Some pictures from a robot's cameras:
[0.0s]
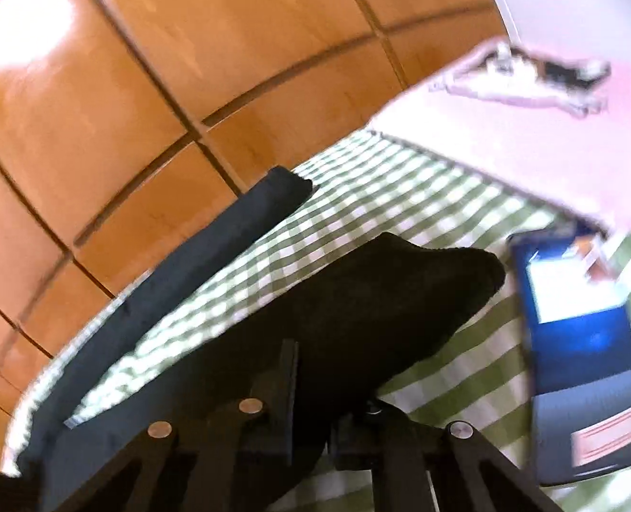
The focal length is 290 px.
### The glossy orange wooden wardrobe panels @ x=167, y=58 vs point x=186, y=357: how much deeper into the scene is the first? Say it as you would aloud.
twelve centimetres

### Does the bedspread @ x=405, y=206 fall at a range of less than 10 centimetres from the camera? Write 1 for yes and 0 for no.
0

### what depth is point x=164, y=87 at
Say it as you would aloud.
thirty-nine centimetres

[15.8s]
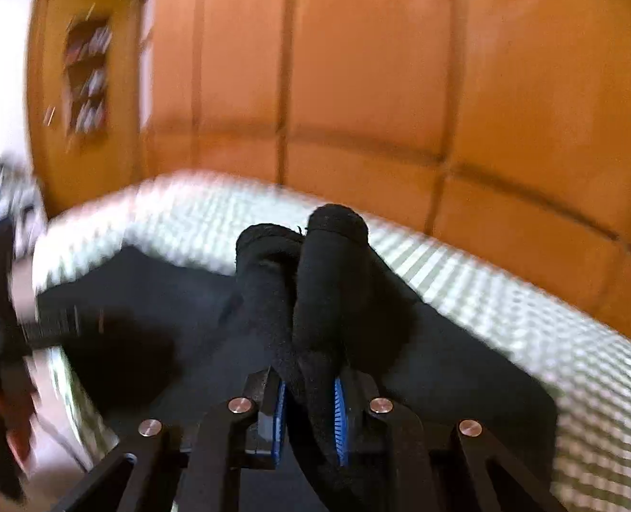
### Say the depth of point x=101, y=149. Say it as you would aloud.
one hundred fifty-three centimetres

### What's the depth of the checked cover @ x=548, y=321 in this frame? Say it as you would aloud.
thirty-seven centimetres

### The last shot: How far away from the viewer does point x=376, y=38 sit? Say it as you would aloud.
forty-three centimetres

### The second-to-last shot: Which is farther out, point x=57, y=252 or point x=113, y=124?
point x=57, y=252

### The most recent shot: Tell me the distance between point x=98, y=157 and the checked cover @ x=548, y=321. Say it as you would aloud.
two hundred thirty-five centimetres

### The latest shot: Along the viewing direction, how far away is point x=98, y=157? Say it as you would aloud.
one hundred fifty-three centimetres

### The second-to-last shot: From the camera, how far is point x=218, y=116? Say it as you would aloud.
forty-four centimetres

